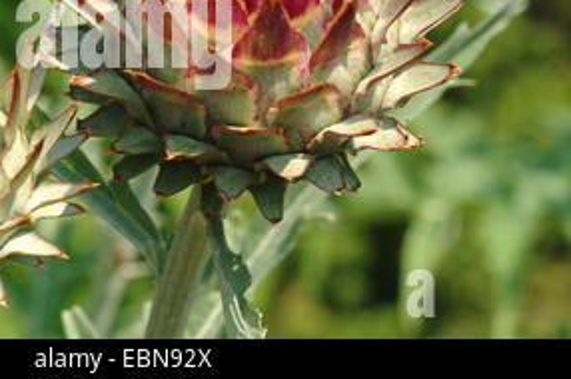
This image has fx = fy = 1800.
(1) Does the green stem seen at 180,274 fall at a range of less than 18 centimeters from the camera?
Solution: no
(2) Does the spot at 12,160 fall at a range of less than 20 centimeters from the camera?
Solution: no
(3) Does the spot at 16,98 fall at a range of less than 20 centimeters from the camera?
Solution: no
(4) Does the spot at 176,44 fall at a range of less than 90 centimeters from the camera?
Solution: yes
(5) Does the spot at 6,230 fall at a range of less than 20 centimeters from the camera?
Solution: no
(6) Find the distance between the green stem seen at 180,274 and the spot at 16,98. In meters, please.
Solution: about 0.061 meters
